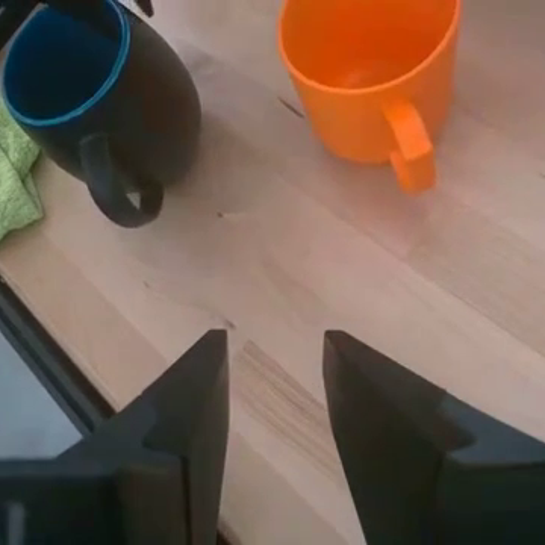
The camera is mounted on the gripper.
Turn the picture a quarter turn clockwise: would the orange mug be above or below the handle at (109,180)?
below
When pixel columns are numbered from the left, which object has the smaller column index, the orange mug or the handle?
the handle
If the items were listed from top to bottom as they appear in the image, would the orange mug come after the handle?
no
